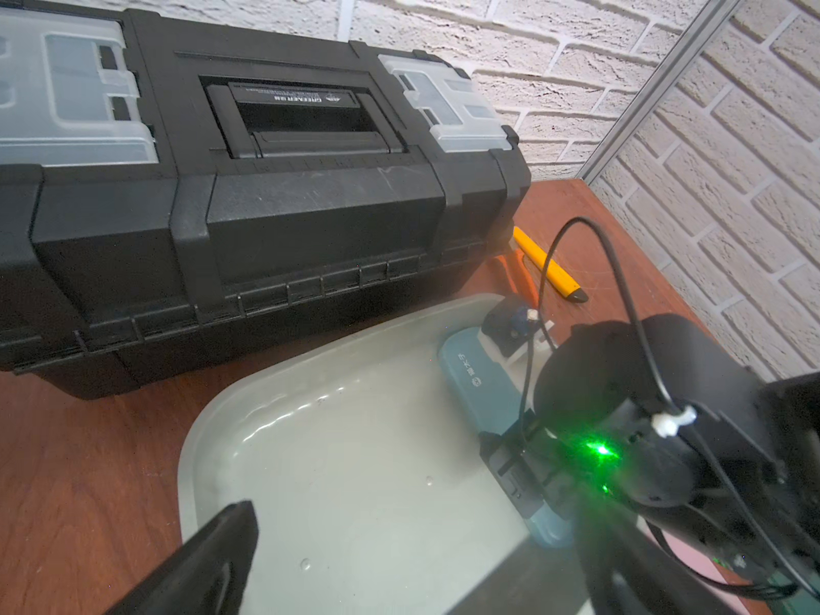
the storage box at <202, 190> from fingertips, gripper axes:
left by 4.7 inches, up by 2.4 inches and forward by 5.4 inches
